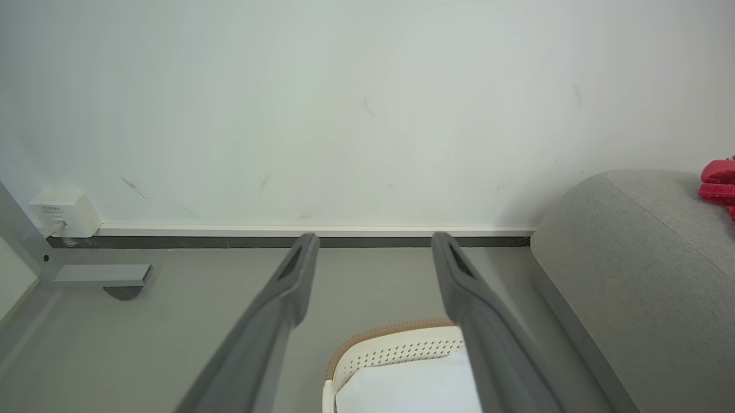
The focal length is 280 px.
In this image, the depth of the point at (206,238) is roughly 678 millimeters.
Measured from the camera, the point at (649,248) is 423 millimeters away.
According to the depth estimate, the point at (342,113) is 536 millimeters from the camera.
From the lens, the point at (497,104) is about 557 millimeters away.
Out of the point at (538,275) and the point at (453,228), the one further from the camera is the point at (453,228).
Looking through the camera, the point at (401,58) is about 487 millimeters away.
